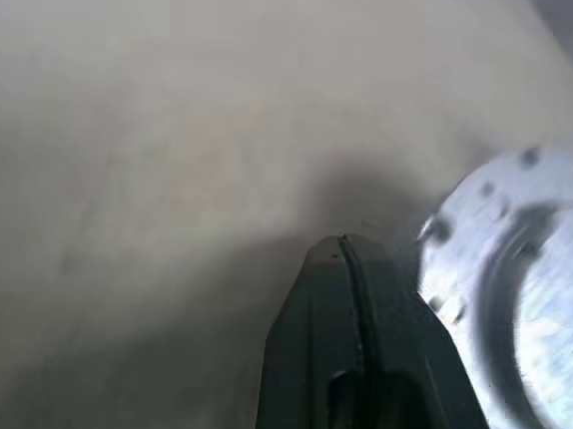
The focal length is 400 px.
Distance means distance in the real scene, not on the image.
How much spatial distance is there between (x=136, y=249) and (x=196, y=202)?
0.069ft

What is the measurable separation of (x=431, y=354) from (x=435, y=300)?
0.081 ft

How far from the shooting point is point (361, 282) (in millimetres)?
70

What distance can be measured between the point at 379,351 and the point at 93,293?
0.212ft

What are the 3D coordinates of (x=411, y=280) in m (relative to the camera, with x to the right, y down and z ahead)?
(0.025, 0.013, 0.079)

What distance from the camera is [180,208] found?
0.106m

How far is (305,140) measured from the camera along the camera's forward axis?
0.449 feet

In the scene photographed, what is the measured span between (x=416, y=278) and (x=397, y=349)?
26mm

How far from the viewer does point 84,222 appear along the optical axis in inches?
3.78

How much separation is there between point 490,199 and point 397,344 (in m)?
0.052

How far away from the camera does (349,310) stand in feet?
0.216

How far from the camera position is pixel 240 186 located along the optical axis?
117 millimetres

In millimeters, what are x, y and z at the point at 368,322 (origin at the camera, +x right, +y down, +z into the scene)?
(13, 17, 63)

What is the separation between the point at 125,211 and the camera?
0.331 ft

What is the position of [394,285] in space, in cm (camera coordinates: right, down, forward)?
(2.0, 1.3, 7.0)

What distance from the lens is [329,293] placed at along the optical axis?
69mm

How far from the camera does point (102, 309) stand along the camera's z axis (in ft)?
0.288
